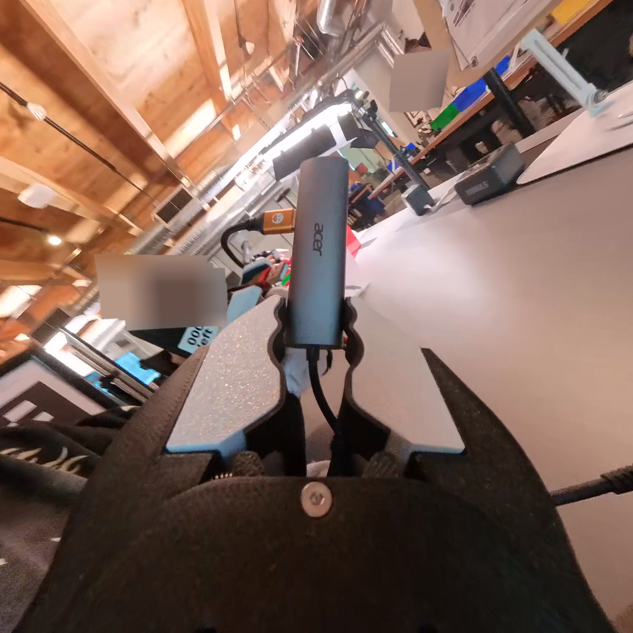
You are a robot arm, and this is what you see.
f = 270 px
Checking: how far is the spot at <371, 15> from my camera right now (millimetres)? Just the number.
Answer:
4537
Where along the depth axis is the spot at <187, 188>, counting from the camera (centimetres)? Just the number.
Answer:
435.2
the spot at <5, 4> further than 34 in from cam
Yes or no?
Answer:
Yes
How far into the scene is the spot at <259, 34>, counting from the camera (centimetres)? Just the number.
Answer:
384.7
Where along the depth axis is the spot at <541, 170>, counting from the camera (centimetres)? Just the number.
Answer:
34.4
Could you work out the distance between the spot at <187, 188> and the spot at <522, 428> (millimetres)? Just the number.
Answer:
5224
